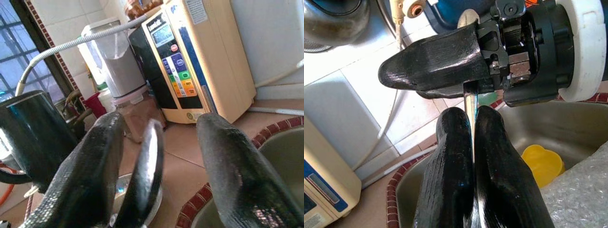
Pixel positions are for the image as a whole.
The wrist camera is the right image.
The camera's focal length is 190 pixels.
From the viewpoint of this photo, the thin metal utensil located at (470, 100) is 10.8 cm away.
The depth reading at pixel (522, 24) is 10.0 cm.
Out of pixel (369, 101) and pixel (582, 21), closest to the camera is pixel (582, 21).
